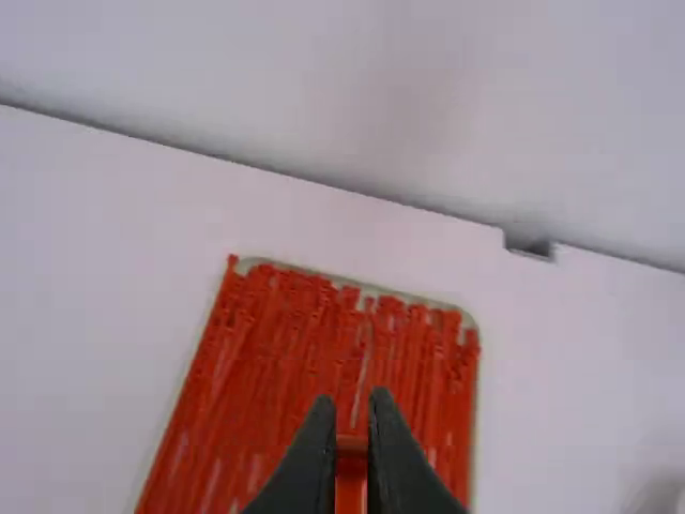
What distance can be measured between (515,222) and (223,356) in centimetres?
37.8

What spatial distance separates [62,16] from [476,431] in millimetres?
548

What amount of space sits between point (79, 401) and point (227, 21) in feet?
1.14

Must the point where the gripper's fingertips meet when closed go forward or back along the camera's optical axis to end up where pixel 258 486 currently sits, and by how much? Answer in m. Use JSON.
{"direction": "forward", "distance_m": 0.236}

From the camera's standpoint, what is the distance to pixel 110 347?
36.5 centimetres

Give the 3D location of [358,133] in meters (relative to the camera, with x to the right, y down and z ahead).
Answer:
(0.007, -0.138, 0.450)

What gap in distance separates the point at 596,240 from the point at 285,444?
44.5 cm

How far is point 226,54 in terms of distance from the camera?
0.40m

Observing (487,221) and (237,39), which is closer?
(237,39)

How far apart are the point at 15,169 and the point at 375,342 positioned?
41.4 centimetres

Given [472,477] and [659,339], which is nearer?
[472,477]

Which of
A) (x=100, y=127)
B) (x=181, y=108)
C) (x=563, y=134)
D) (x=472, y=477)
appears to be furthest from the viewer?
(x=100, y=127)

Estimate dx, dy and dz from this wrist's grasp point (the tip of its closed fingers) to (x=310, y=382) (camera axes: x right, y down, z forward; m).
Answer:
(-0.037, 0.075, 0.280)

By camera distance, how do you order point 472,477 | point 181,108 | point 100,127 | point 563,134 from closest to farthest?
1. point 472,477
2. point 563,134
3. point 181,108
4. point 100,127

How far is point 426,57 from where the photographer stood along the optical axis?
14.45 inches

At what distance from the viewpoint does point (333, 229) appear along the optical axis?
46.7 centimetres

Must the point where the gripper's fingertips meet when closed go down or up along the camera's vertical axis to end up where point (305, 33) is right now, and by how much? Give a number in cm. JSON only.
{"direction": "up", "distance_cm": 23.6}

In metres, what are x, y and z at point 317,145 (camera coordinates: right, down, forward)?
(-0.039, -0.131, 0.472)

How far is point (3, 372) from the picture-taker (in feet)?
1.12

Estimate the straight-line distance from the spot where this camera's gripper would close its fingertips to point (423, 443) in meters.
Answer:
0.30

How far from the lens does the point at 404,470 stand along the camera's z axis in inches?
2.37

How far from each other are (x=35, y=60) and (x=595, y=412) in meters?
0.68

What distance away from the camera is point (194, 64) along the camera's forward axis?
0.41 meters

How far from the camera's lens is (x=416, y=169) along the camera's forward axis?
477mm

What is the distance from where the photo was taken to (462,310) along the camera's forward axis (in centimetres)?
44.0

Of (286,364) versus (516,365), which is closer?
(286,364)

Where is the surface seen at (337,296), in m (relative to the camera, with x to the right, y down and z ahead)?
(-0.014, 0.035, 0.422)
